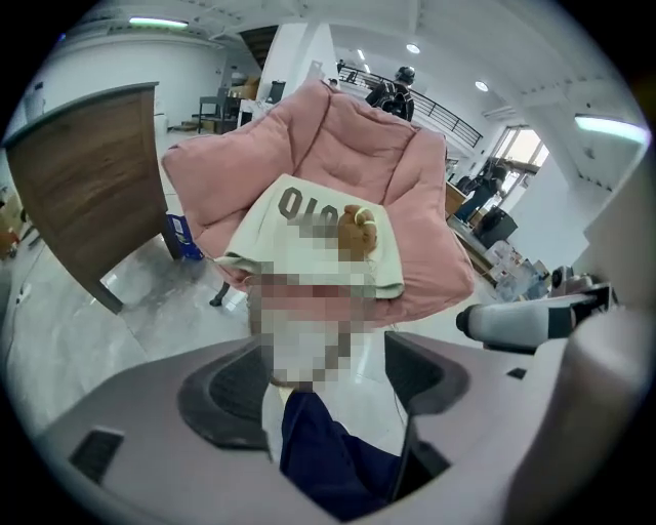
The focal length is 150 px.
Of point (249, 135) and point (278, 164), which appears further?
point (278, 164)

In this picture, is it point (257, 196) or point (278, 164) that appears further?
point (278, 164)

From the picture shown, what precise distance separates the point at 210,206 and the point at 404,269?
390 mm

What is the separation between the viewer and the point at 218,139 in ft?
0.721

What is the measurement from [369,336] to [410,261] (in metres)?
0.560

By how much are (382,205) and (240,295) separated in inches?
27.43

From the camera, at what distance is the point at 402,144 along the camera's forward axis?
494mm

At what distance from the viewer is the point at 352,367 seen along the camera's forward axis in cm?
57.7

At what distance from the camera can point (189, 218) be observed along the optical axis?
0.224m

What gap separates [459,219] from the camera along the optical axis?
9.267 ft

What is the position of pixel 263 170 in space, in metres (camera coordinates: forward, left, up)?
(0.337, 0.161, 0.228)

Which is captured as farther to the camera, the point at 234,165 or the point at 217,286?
the point at 217,286

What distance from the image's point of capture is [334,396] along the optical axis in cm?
47.8

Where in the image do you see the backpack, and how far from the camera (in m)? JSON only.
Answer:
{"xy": [298, 206], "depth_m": 0.326}

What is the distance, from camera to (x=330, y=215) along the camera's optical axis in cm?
35.7

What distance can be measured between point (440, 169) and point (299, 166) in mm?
491

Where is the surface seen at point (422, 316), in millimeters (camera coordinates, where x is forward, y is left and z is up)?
(253, -175, -102)

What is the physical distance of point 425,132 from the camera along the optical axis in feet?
1.508
